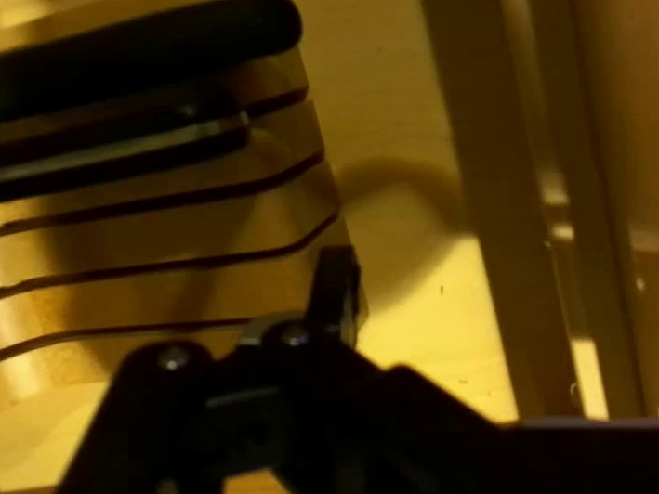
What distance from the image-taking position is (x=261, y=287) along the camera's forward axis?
0.207 meters

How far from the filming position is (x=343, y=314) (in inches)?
5.14

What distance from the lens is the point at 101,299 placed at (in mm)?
228

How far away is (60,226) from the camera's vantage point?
0.725 feet

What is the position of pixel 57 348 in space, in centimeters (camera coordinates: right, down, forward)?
(-8.9, 3.3, 24.2)

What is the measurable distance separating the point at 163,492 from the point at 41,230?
156 millimetres

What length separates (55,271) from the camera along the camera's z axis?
22.9 centimetres

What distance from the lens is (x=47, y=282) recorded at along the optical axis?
0.763ft

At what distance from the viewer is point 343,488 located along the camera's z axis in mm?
101

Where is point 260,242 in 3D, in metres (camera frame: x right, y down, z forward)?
(-0.019, -0.001, 0.202)

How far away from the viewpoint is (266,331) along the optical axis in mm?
120

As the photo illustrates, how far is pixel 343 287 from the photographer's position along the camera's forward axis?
0.137 metres

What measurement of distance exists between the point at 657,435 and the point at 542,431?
1.6 centimetres

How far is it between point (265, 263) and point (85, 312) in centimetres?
6.8

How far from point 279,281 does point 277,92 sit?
0.181 feet

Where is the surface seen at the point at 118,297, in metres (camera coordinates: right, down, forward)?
(-0.066, 0.016, 0.226)

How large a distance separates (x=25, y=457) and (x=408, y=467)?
28.8cm
